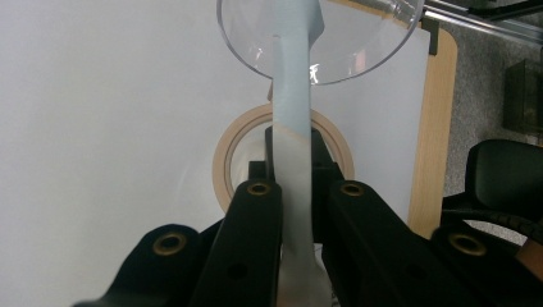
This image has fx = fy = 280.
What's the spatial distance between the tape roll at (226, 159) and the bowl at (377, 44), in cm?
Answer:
9.5
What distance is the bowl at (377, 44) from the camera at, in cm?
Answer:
12.9
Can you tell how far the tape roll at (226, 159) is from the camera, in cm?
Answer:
15.2
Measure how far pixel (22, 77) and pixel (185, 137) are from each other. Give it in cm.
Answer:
14.8
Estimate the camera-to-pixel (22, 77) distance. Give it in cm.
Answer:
23.7
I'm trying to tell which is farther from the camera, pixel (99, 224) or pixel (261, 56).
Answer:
pixel (99, 224)
